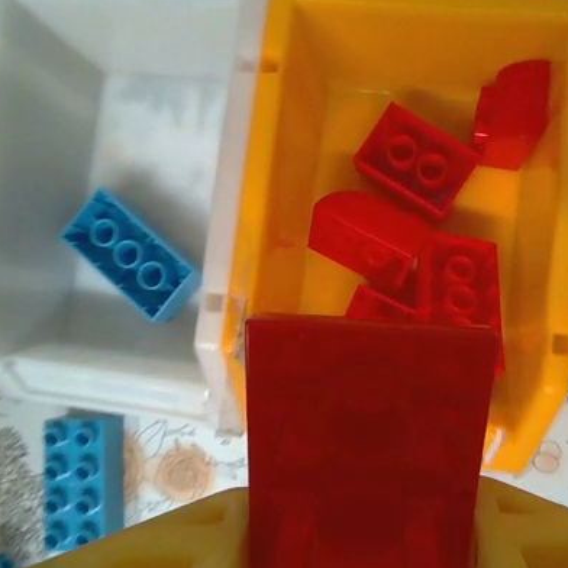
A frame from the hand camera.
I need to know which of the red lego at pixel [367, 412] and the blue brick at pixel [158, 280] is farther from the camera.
the blue brick
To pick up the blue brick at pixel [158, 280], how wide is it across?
approximately 3.1 centimeters
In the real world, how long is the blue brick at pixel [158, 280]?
approximately 6.7 centimeters
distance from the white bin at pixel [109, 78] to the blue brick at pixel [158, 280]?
approximately 11.5 centimeters
